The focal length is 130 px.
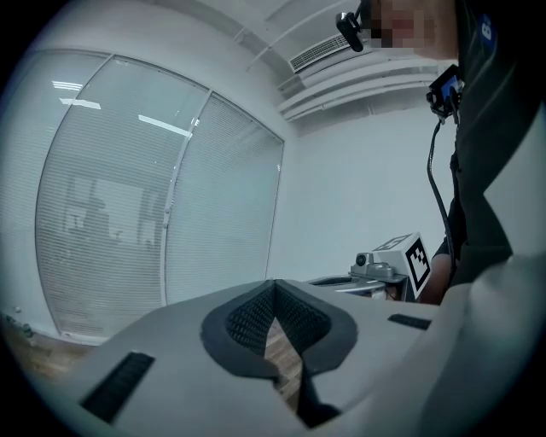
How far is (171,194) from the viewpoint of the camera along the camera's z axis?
80.6 centimetres

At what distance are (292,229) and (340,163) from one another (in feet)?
3.291

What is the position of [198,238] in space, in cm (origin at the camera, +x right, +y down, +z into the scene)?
(-61.9, 16.0, 97.7)

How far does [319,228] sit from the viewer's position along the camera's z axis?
1.415 metres

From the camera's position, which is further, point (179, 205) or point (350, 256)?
point (350, 256)

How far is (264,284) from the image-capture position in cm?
10.2

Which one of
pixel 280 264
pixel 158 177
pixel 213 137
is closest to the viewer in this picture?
pixel 158 177

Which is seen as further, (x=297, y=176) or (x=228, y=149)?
(x=297, y=176)

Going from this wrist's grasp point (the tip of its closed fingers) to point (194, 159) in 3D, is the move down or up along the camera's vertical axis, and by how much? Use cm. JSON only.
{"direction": "up", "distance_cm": 54.4}

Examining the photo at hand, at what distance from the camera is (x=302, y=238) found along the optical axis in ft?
4.949

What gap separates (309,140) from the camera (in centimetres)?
165.5

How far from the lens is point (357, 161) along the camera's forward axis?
126.6cm

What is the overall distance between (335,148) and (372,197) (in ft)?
2.501

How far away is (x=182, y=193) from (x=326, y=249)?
4.810 ft

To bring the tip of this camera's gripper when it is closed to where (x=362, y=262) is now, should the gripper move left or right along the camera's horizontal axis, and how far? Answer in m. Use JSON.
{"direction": "right", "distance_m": 0.133}

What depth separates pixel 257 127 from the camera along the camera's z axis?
1.292 m

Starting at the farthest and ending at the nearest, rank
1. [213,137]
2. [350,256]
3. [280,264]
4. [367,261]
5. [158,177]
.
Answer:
1. [280,264]
2. [350,256]
3. [213,137]
4. [158,177]
5. [367,261]

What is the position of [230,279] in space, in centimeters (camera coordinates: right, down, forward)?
(-43.0, 61.2, 120.8)

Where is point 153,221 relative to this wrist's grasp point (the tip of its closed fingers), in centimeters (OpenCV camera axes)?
(-86.0, -3.8, 62.1)

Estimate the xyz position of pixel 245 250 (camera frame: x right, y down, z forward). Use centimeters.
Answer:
(-29.3, 32.8, 131.8)

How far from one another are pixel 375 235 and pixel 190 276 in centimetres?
175.0

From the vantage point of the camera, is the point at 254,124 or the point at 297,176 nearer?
the point at 254,124

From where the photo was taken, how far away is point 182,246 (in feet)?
2.918

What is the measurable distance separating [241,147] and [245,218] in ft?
2.415

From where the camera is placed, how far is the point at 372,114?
116.5cm

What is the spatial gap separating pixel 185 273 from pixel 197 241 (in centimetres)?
29.2

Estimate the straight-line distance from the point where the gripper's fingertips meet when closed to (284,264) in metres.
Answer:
1.566
